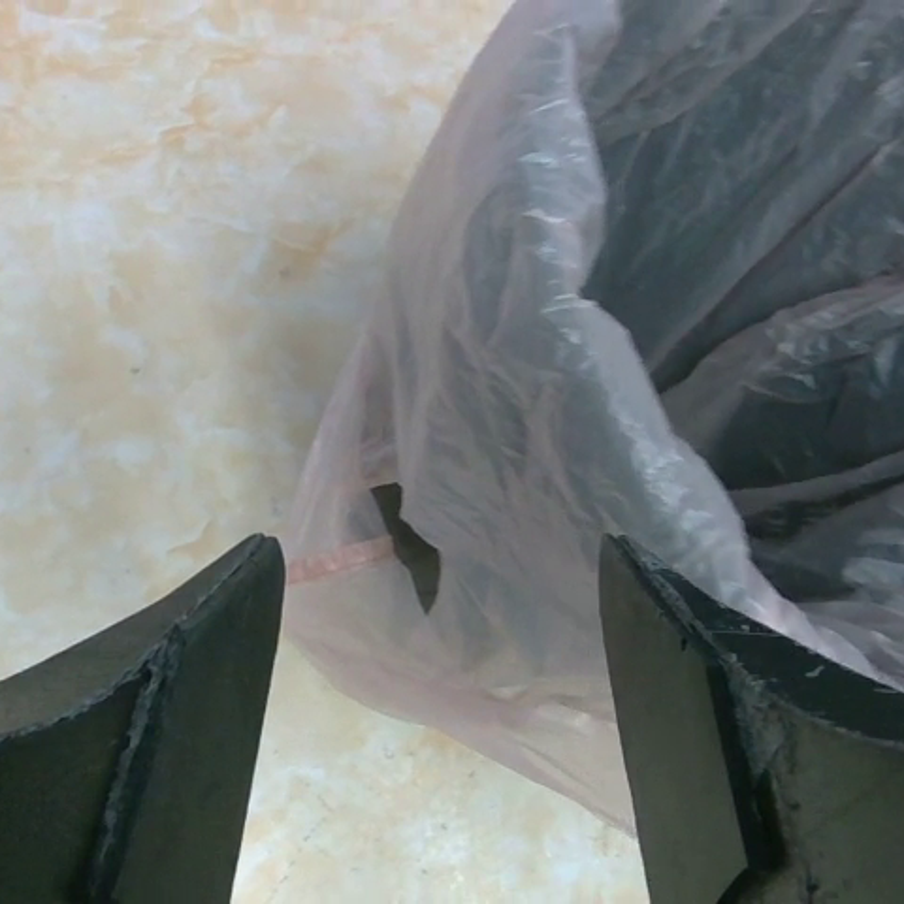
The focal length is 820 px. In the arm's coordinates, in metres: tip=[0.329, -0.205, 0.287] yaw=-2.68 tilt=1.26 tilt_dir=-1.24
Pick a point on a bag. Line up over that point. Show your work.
Bag: at (776, 334)
Going straight down, the gripper lands at: (216, 683)
Offset right in the picture ≈ 0.183 m
Offset up in the picture ≈ 0.130 m
Picture right, in the arm's axes = (cos(yaw), sin(yaw)) = (cos(-2.68), sin(-2.68)) = (-0.895, -0.445)
Picture up, in the arm's axes = (-sin(yaw), cos(yaw)) = (0.445, -0.895)
Move = offset right * picture right + offset up * picture up = 0.183 * (-0.895, -0.445) + 0.130 * (0.445, -0.895) = (-0.106, -0.198) m
Target = tip + move = (0.329, -0.205) + (-0.106, -0.198) = (0.223, -0.403) m
Distance to move = sqrt((-0.106)^2 + (-0.198)^2) = 0.225 m
Lined up already (within 0.02 m)? 0.225 >= 0.02, so no
